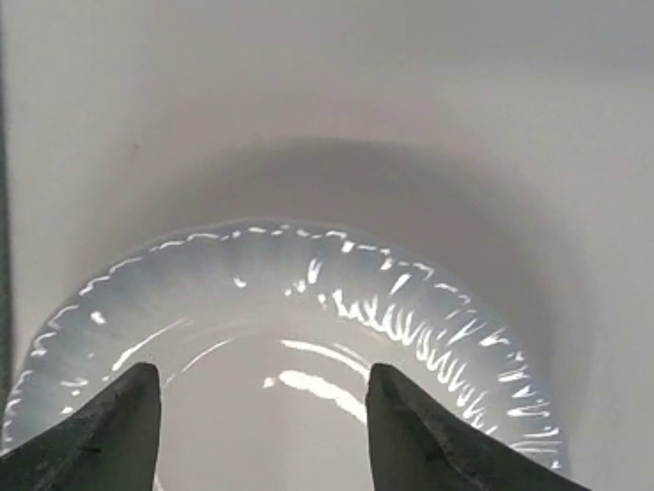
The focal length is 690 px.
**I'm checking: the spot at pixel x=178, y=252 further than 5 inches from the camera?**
yes

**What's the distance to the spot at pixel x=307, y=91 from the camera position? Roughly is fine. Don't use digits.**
ten inches

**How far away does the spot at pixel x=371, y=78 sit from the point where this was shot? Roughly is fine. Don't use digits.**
ten inches

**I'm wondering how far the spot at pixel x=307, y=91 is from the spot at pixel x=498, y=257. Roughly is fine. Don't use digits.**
four inches

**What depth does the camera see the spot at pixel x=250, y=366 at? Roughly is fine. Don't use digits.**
eleven inches

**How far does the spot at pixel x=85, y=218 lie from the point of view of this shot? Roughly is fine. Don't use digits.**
eleven inches

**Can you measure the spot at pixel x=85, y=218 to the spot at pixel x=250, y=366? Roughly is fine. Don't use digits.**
three inches

